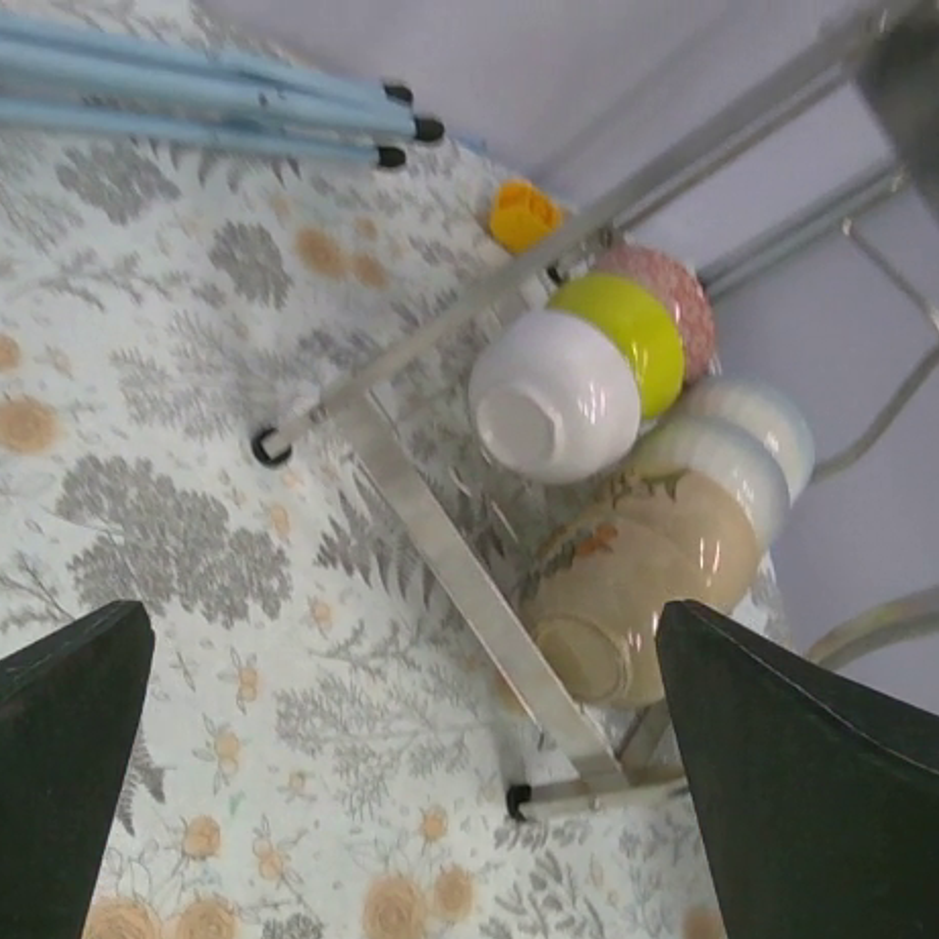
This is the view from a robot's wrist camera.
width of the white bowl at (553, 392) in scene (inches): 4.0
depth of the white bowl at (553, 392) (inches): 19.8
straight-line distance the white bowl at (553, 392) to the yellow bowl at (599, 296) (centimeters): 10.6
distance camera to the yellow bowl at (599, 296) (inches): 22.5
